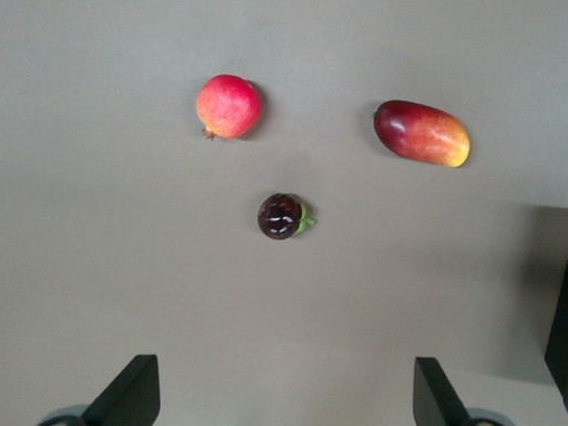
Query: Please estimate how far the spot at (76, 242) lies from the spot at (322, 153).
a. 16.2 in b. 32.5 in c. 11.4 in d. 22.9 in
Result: a
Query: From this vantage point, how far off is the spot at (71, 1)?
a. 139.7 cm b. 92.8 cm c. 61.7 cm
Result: c
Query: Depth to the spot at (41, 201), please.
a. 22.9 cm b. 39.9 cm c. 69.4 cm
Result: c
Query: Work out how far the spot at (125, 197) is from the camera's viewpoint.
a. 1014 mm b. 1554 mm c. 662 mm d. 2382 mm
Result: c
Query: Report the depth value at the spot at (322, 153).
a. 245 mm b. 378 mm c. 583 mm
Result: c
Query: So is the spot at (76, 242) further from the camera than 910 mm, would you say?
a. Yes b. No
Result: b
